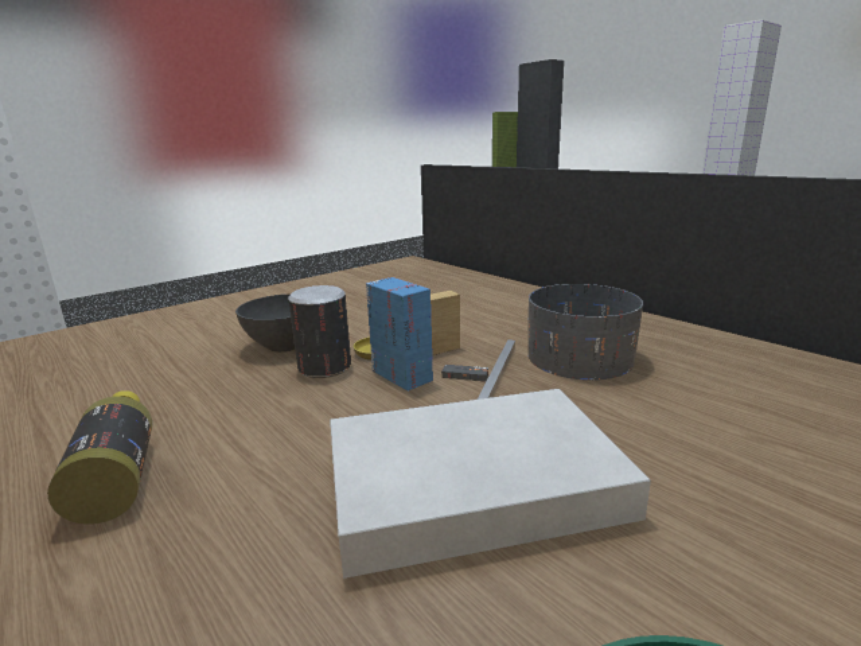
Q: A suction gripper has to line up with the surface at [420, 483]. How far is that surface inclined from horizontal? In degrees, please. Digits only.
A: 0
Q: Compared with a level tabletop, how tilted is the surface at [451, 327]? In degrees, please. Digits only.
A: 90
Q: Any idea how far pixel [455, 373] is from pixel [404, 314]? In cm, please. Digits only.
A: 12
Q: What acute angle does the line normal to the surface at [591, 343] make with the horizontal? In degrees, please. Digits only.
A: 1
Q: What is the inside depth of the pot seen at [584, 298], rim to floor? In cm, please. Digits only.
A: 8
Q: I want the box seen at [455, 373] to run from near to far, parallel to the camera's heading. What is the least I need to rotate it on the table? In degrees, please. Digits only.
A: 75
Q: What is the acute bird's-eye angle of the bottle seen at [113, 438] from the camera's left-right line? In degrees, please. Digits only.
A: 69
